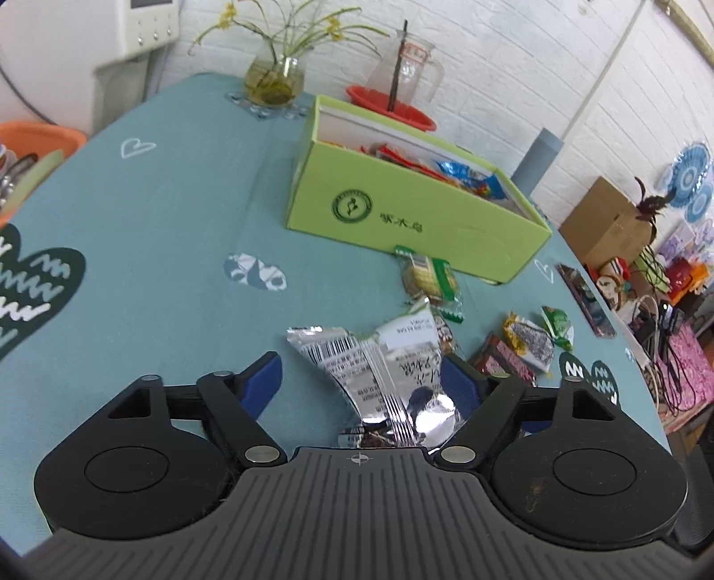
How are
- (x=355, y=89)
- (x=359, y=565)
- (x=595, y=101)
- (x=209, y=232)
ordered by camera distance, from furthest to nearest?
(x=595, y=101) → (x=355, y=89) → (x=209, y=232) → (x=359, y=565)

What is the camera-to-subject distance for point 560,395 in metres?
0.076

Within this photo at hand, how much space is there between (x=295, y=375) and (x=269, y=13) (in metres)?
0.679

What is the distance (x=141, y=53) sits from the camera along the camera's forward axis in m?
0.376

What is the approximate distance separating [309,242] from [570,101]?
806 mm

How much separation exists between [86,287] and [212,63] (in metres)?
0.615

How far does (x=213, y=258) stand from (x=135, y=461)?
8.34 inches

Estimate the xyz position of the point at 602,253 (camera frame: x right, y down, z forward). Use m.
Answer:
(0.725, -0.082, 0.822)

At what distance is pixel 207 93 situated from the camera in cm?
46.7

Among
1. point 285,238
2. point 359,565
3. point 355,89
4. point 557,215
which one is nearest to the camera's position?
point 359,565

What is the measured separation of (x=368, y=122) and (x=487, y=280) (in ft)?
0.804

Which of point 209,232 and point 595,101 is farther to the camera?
point 595,101

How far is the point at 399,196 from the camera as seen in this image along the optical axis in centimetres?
28.9

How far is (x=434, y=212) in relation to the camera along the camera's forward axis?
0.305 m

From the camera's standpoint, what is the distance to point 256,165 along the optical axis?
1.172 feet

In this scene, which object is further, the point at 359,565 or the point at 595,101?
the point at 595,101

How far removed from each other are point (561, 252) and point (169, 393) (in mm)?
700

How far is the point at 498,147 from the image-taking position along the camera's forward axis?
752mm

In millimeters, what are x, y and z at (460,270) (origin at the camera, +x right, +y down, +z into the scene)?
(109, -11, 366)

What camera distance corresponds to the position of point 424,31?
1.791 feet

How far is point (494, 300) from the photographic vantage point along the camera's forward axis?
1.190 feet

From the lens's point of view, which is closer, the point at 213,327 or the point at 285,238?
the point at 213,327

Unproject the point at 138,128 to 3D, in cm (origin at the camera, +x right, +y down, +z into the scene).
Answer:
(-28.9, -19.5, 32.2)
